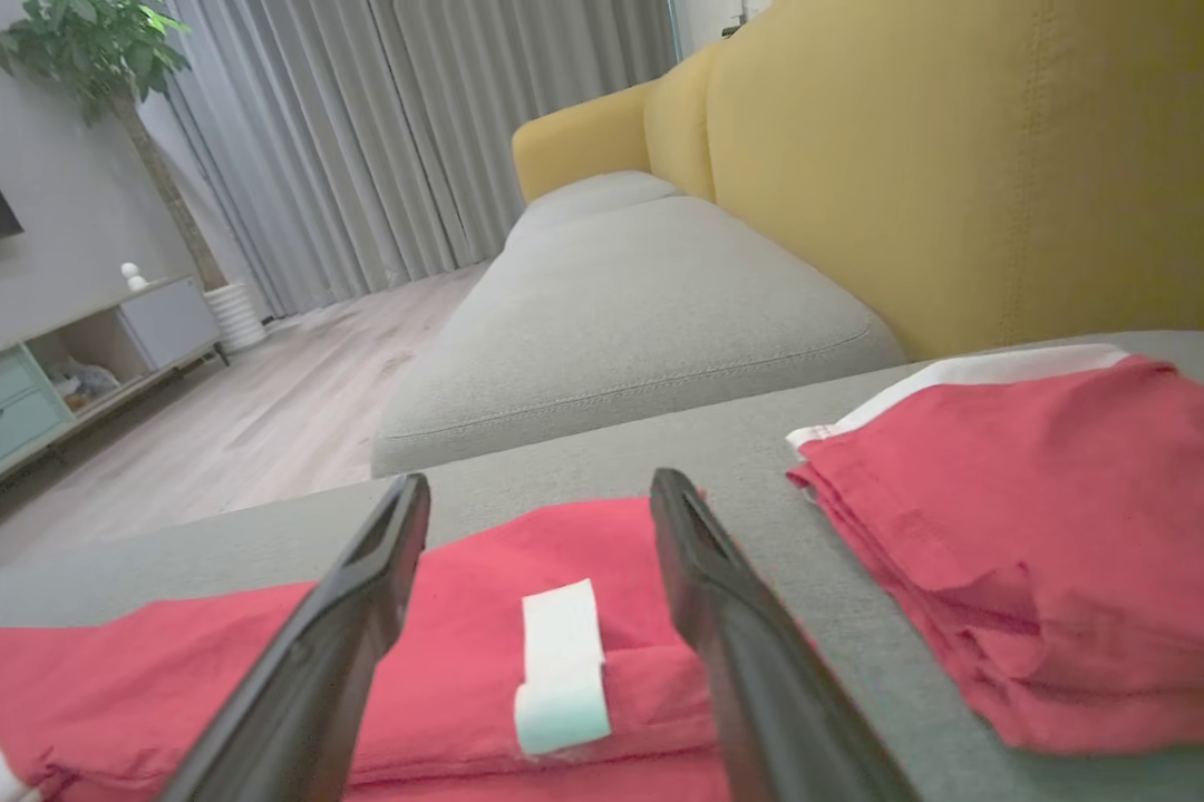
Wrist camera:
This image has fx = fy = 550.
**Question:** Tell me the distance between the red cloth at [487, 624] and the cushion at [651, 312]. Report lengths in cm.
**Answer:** 46.4 cm

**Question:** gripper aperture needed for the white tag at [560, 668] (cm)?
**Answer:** 2.4 cm

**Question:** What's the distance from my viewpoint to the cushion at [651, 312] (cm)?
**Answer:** 59.3 cm

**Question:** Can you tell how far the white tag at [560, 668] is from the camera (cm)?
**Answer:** 16.1 cm

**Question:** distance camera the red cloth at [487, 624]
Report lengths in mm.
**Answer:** 206 mm

